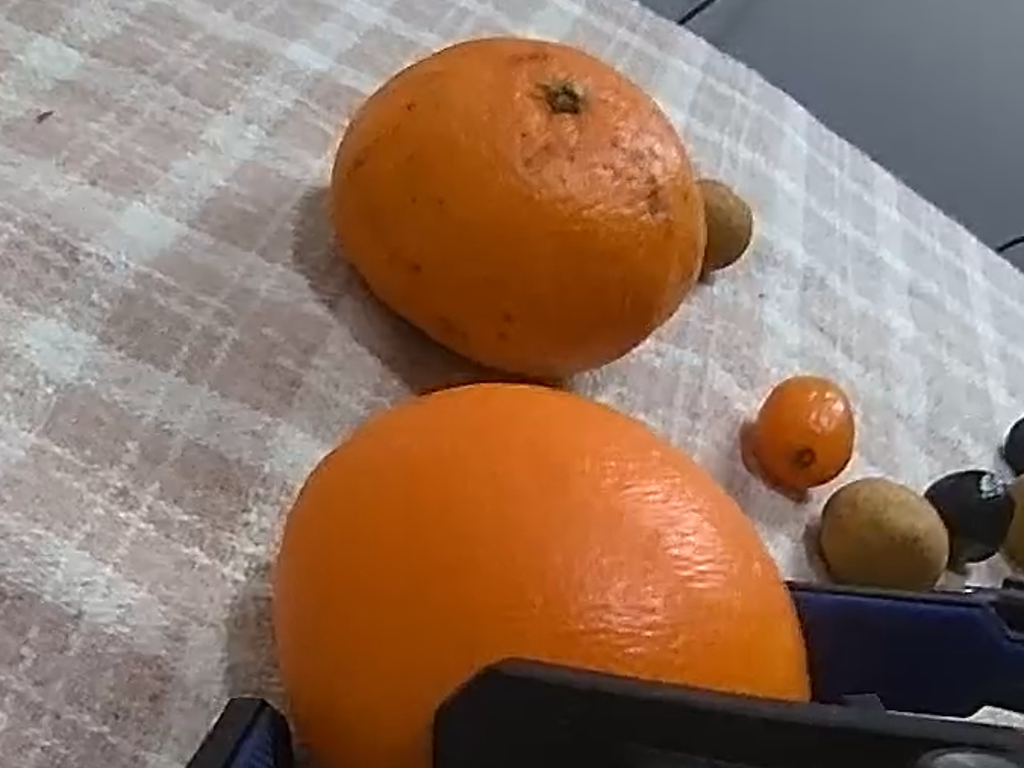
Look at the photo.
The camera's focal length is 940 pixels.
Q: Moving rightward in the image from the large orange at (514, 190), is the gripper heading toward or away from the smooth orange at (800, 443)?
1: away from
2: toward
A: 2: toward
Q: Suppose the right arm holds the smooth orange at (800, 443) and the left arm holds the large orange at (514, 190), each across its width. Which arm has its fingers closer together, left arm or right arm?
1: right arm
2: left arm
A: 1: right arm
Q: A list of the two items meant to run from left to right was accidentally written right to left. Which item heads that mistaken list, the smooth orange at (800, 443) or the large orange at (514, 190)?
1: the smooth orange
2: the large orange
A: 1: the smooth orange
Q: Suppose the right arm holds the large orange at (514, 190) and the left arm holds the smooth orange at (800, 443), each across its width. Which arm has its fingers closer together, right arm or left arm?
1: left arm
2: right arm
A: 1: left arm
